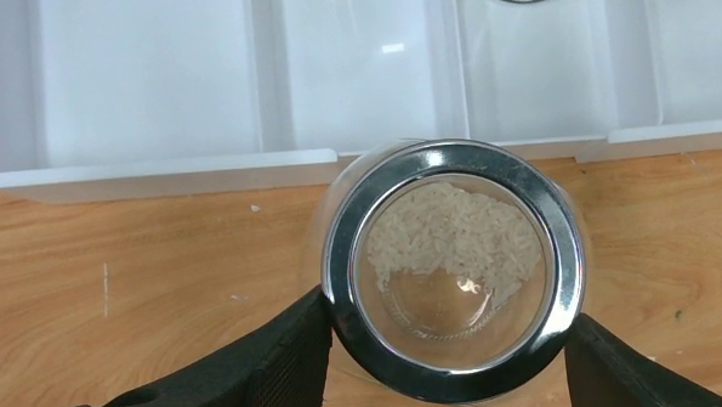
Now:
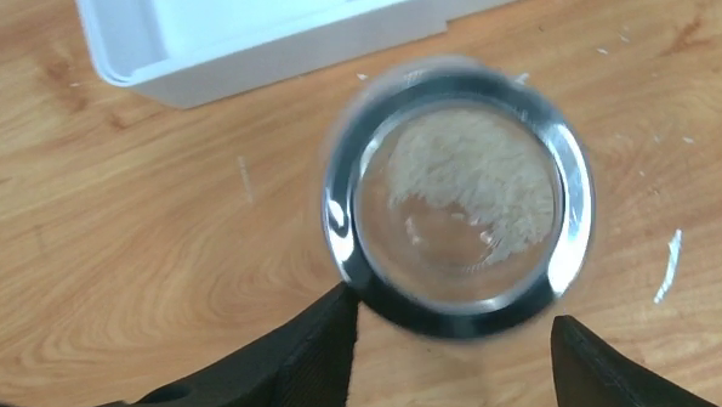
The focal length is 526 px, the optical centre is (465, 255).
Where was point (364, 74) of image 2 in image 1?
[258, 206]
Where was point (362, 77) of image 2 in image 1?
[254, 208]
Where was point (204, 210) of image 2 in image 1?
[50, 313]
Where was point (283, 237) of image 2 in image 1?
[134, 356]
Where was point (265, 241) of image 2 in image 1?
[112, 357]
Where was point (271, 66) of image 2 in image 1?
[156, 187]
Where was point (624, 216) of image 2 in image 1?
hidden
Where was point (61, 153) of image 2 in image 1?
out of view
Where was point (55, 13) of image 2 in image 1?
out of view
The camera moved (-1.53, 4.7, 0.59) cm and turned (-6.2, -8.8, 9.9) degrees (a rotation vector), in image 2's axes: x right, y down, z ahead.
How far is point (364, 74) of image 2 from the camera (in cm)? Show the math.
Match in image 1: (258, 206)
Lens distortion: small
Corrected for the turn = (258, 206) rotated by (6.2, 8.8, -9.9) degrees = (335, 180)
Shift in y = 180 - 74 = 106 px
Pixels from centre = 180 - 255 = -75 px
Depth = (focal length * move down - pixels from centre * move ahead) / shift = (526 * 4.7 - (-75) * 0.59) / 106 = (2472.2 - (-44.25)) / 106 = 2516.45 / 106 = 23.7 cm
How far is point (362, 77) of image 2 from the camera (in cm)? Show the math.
Match in image 1: (254, 208)
Lens distortion: small
Corrected for the turn = (254, 208) rotated by (6.2, 8.8, -9.9) degrees = (331, 183)
Shift in y = 183 - 77 = 106 px
Pixels from centre = 183 - 255 = -72 px
Depth = (focal length * move down - pixels from centre * move ahead) / shift = (526 * 4.7 - (-72) * 0.59) / 106 = (2472.2 - (-42.48)) / 106 = 2514.68 / 106 = 23.7 cm
